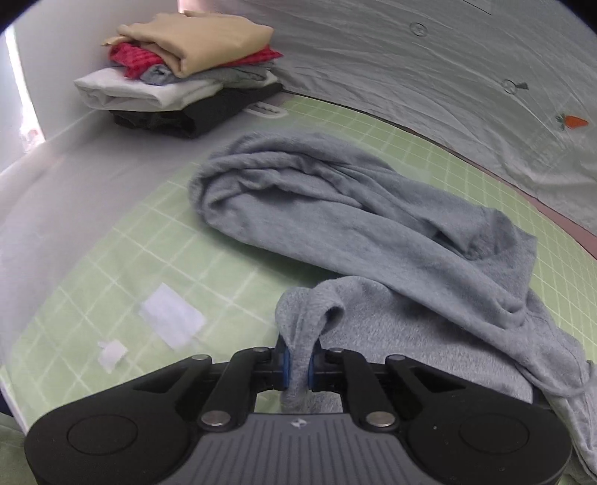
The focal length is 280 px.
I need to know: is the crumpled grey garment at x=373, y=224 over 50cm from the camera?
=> nope
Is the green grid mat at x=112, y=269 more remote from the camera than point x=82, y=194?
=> nope
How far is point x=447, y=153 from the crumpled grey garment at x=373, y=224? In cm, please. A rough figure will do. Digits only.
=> 35
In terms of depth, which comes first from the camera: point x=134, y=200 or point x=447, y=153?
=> point x=134, y=200
